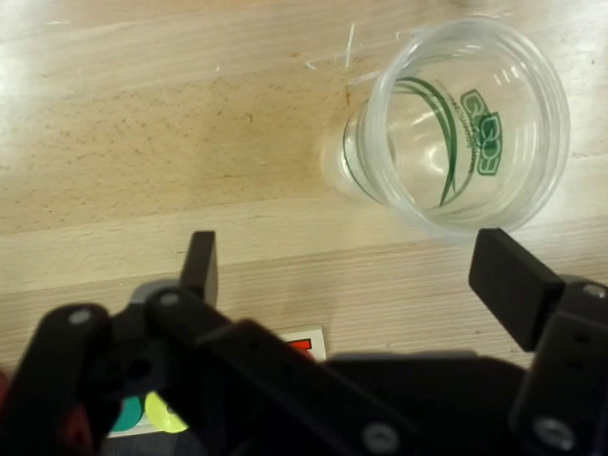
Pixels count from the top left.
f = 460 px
(1) Could you tell me how far apart the surface at <258, 48> and the surface at <451, 363> really are? Round it.
Solution: ~0.25 metres
(2) What's the length of the vector from the surface at <49, 118> to the surface at <232, 134>? Round it.
Solution: ~0.12 metres
(3) Tell me how far into the scene the surface at <49, 118> sits, measured from the camera. Round it.
Solution: ~0.30 metres
(4) Find the depth of the surface at <185, 99>. Round it.
Solution: ~0.30 metres
